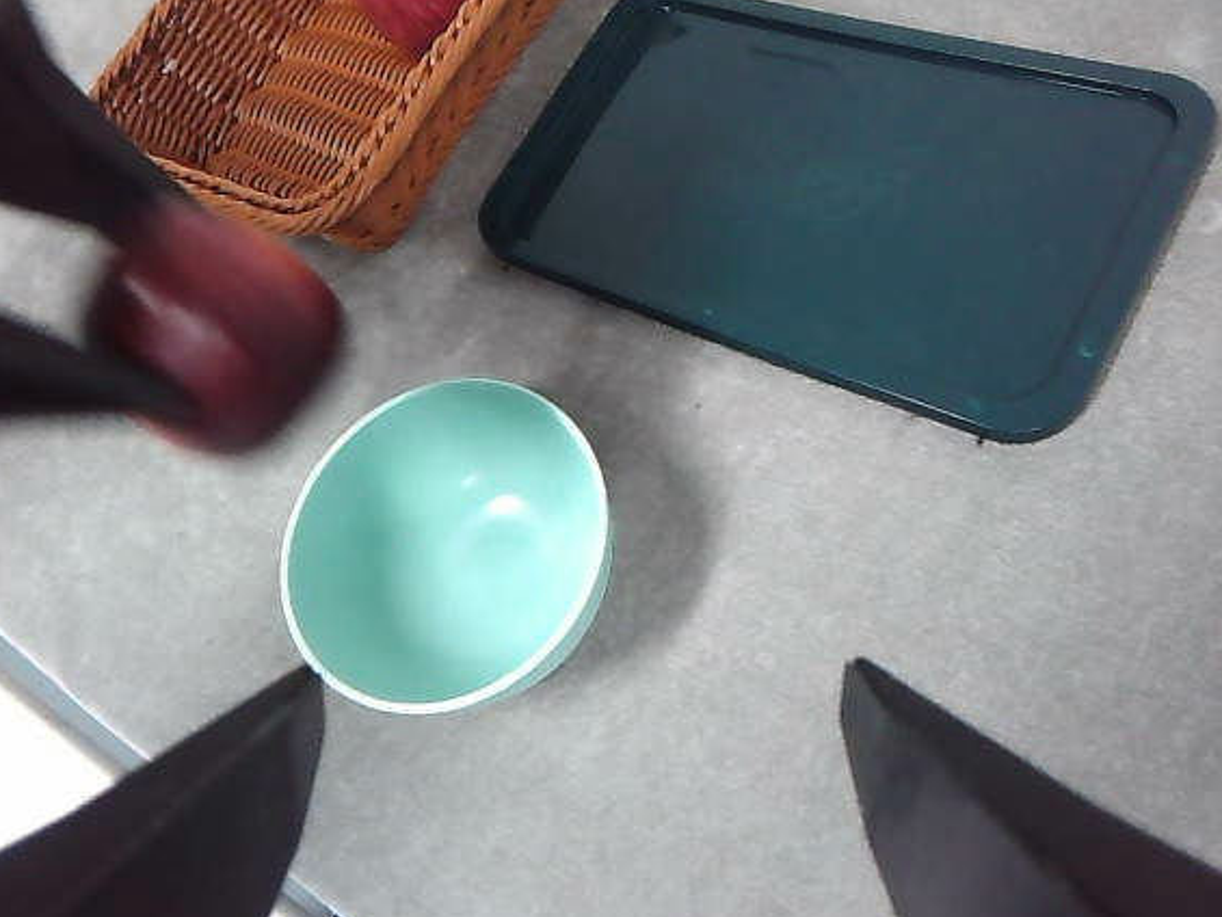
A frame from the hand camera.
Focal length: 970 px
Input: What is the Euclidean distance between the grey table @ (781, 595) and the dark teal rectangular tray @ (857, 204)? Report lengths in centimeters.
Output: 16.5 centimetres
Input: What distance separates the dark teal rectangular tray from the camera? Report lengths in centimeters.
Output: 39.4 centimetres
Input: What's the physical length of the dark teal rectangular tray? Report lengths in centimeters.
Output: 27.2 centimetres
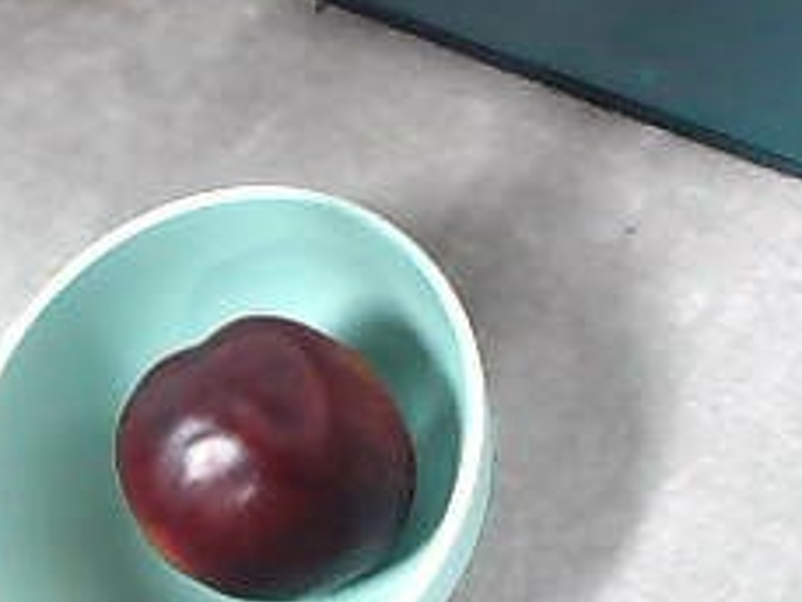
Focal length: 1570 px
Input: What is the Euclidean distance between the bowl @ (50, 533) and the plum @ (267, 460)? Report lengths in centimeters.
Output: 6.3 centimetres
Input: What distance separates the plum from the camera? Report lengths in centimeters.
Output: 30.6 centimetres
